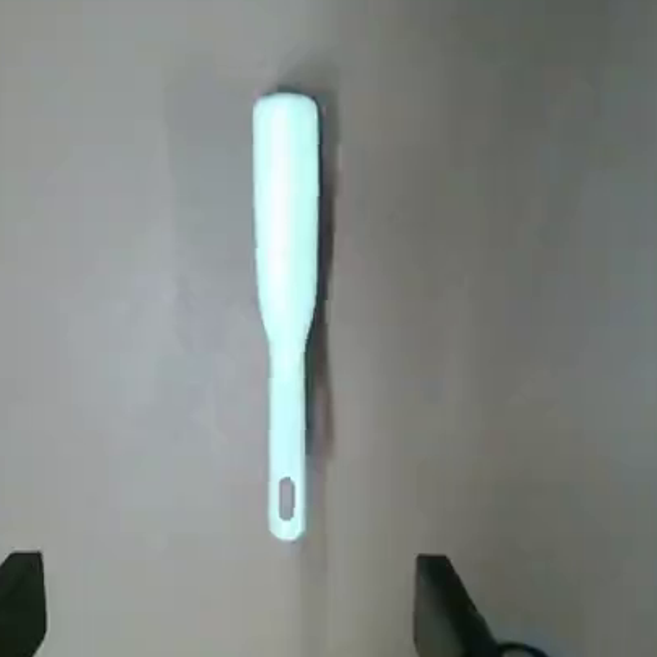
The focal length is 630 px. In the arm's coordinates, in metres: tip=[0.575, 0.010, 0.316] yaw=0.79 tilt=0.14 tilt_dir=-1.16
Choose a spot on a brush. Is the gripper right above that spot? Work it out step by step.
Brush: at (284, 312)
Where the gripper would land: (281, 338)
Gap right in the image ≈ 0.003 m
Gap up in the image ≈ 0.017 m
Image right, in the arm's axes = (cos(yaw), sin(yaw)) = (cos(0.79), sin(0.79)) = (0.704, 0.710)
Image up, in the arm's axes = (-sin(yaw), cos(yaw)) = (-0.710, 0.704)
Move = gap right × image right + gap up × image up = 0.003 × (0.704, 0.710) + 0.017 × (-0.710, 0.704) = (-0.010, 0.014) m
Target = tip + move = (0.575, 0.010) + (-0.010, 0.014) = (0.565, 0.024) m
Distance to move = √((-0.010)² + 0.014²) = 0.017 m
Lined up (within 0.02 m)? 0.017 < 0.02, so yes
